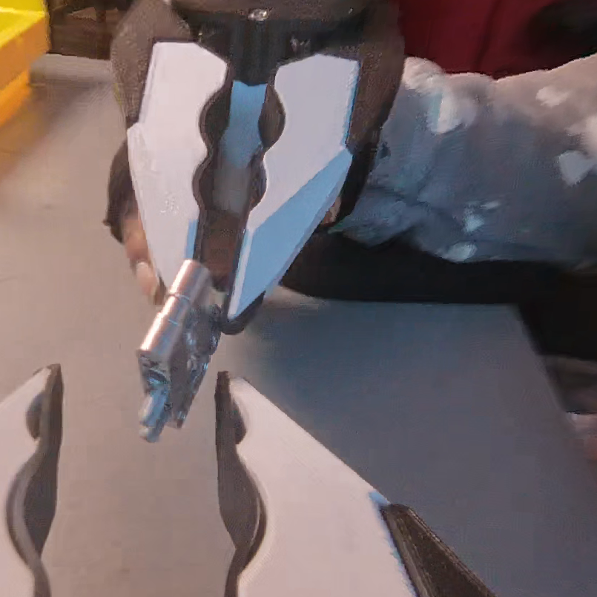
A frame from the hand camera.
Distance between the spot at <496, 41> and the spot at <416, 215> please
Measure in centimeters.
My estimate is 73.7 centimeters.

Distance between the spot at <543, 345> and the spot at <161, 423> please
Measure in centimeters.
My estimate is 32.4 centimeters.

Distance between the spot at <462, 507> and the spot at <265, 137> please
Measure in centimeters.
My estimate is 15.5 centimeters.

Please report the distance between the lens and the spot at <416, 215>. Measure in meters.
I'd say 0.359 meters.

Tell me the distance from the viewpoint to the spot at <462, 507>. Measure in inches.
About 9.5 inches from the camera.

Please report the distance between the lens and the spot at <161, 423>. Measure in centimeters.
Somewhere near 13.6 centimeters.

